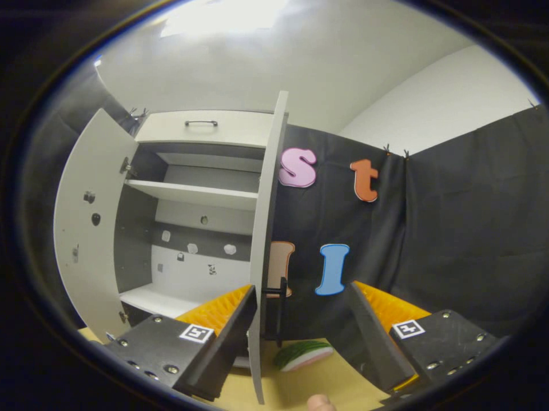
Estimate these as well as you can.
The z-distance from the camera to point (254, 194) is 48 centimeters.
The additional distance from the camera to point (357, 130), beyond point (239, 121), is 132 centimeters.
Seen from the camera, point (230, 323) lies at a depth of 9 centimeters.
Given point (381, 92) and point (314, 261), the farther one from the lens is point (381, 92).
